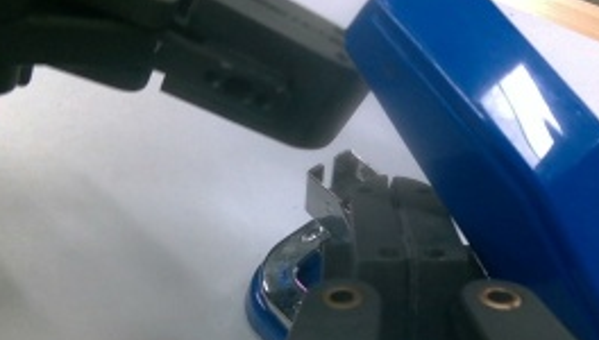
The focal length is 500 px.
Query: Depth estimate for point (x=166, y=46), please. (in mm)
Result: 91 millimeters.
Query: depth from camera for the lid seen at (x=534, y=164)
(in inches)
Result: 2.5 inches.
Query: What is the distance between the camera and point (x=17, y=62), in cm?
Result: 7.6 centimeters.
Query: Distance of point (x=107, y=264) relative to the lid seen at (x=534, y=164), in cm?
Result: 13.1 centimeters.
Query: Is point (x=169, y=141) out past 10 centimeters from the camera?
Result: Yes.
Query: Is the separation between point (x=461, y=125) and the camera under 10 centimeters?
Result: Yes.
